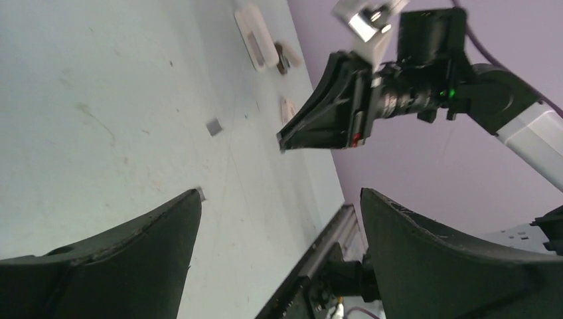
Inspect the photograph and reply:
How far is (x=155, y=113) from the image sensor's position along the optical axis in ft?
0.941

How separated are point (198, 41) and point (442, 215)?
0.702 metres

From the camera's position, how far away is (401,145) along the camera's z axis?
742mm

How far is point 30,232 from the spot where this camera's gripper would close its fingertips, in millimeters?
164

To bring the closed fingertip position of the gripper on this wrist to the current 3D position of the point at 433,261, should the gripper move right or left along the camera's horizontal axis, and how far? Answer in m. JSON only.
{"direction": "right", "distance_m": 0.042}

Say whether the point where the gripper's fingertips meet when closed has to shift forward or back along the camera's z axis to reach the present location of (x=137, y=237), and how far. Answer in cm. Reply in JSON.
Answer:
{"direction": "back", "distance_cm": 6.5}

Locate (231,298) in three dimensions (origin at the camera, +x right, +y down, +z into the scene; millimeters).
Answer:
(-59, 156, 323)

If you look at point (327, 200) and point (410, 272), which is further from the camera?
point (327, 200)

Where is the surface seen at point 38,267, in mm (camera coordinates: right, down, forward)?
(-44, 19, 50)

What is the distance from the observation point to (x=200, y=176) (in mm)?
325

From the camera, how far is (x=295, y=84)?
0.656 metres

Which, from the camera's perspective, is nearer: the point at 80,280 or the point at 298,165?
the point at 80,280

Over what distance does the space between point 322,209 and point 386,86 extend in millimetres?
365

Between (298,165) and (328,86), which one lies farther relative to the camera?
(298,165)

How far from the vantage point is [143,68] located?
287 mm

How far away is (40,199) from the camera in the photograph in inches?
7.41

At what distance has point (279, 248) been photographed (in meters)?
0.436

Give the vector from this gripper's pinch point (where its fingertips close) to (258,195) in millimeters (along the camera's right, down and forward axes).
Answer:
(-34, 33, 271)

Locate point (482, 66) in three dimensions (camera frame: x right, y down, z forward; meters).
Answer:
(0.238, -0.111, 0.336)

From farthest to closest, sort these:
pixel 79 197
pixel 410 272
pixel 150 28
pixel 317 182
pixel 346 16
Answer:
pixel 317 182
pixel 150 28
pixel 346 16
pixel 79 197
pixel 410 272

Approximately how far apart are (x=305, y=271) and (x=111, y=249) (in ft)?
1.488

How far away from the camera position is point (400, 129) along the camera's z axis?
0.734 m

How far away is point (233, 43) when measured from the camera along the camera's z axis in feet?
1.494

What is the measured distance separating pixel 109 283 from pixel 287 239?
0.408m

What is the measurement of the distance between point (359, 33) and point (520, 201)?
2.118 ft

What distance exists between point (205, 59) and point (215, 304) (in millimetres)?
301

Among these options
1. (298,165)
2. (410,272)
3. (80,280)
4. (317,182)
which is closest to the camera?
(80,280)
